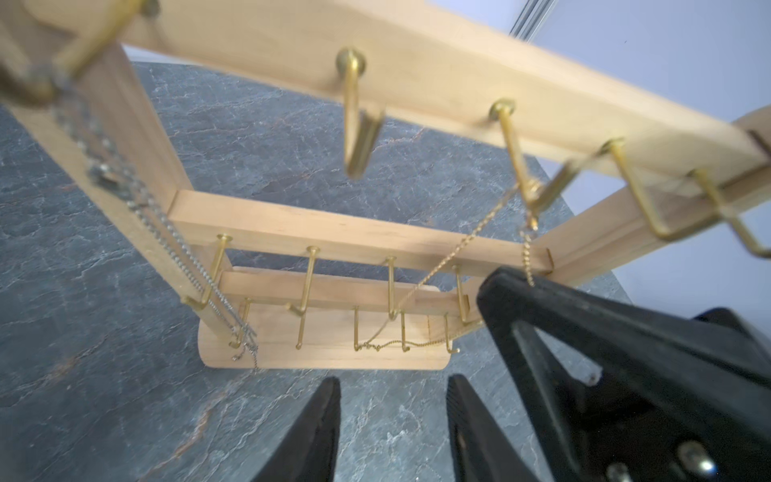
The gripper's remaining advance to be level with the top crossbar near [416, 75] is 0.6 in.
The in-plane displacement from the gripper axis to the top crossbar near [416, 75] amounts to 0.3 in right and 3.6 in up.
